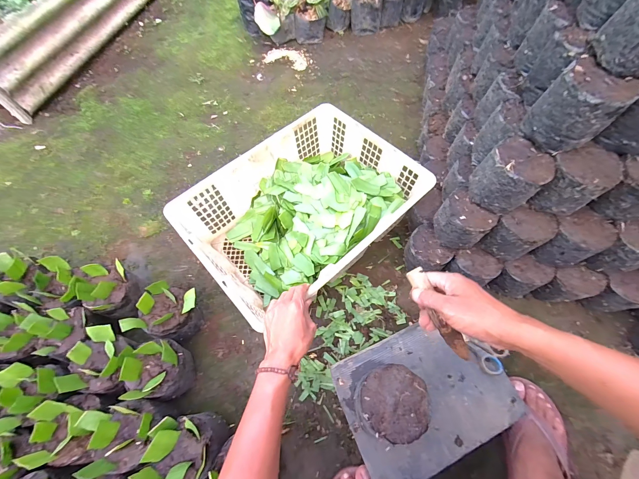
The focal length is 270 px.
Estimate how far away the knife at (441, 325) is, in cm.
38.7
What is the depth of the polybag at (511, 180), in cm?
47.5
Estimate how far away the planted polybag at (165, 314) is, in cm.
55.7
